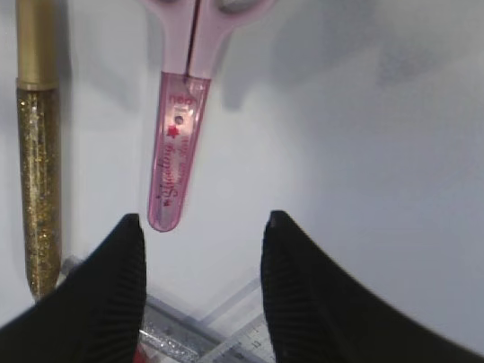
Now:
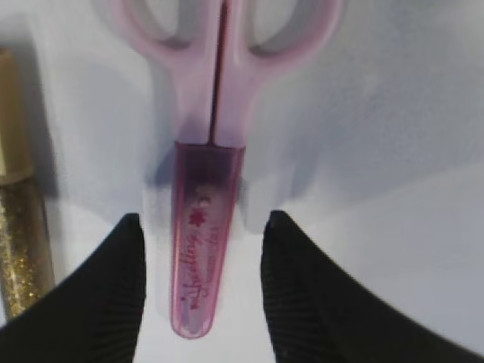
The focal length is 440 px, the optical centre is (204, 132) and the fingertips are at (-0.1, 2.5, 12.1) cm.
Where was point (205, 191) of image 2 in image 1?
[179, 111]
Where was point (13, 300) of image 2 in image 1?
[31, 185]
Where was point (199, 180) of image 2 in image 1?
[176, 100]
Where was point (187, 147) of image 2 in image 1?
[169, 76]
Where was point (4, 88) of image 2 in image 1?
[44, 19]
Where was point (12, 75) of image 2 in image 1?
[49, 13]
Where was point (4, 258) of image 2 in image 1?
[27, 148]
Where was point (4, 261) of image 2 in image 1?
[27, 151]
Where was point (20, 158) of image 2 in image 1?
[49, 74]
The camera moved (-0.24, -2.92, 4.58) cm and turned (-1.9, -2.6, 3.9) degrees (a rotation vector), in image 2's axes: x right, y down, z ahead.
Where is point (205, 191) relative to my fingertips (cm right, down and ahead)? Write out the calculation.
In image 1: (179, 111)
Lens distortion: small
With the camera's turn undone = (179, 111) rotated by (1.9, 2.6, -3.9) degrees = (197, 97)
Shift in y = 97 - 191 = -94 px
Pixels from centre = 97 - 132 = -35 px
Depth = (focal length * move down - pixels from centre * move ahead) / shift = (440 * (-2.92) - (-35) * 4.58) / (-94) = (-1284.8 - (-160.3)) / (-94) = -1124.5 / (-94) = 12.0 cm
Right of the camera = (x - centre x) * depth / focal length = (205 - 204) * 12.0 / 440 = 0.0 cm
Down from the camera = (y - centre y) * depth / focal length = (191 - 132) * 12.0 / 440 = 1.6 cm
From the fingertips = (right, down, depth) - fingertips = (0.0, 1.6, 12.0) - (-0.1, 2.5, 12.1) = (0.1, -0.9, -0.1) cm
Would the fingertips close on that exact spot? yes
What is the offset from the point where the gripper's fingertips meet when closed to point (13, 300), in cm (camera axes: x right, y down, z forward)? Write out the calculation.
In image 1: (31, 185)
Lens distortion: small
With the camera's turn undone = (31, 185) rotated by (1.9, 2.6, -3.9) degrees = (58, 180)
Shift in y = 180 - 300 = -120 px
Pixels from centre = 180 - 132 = 48 px
Depth = (focal length * move down - pixels from centre * move ahead) / shift = (440 * (-2.92) - 48 * 4.58) / (-120) = (-1284.8 - 219.84) / (-120) = -1504.64 / (-120) = 12.5 cm
Right of the camera = (x - centre x) * depth / focal length = (13 - 204) * 12.5 / 440 = -5.4 cm
Down from the camera = (y - centre y) * depth / focal length = (300 - 132) * 12.5 / 440 = 4.8 cm
From the fingertips = (right, down, depth) - fingertips = (-5.4, 4.8, 12.5) - (-0.1, 2.5, 12.1) = (-5.3, 2.3, 0.4) cm
Would the fingertips close on that exact spot? no
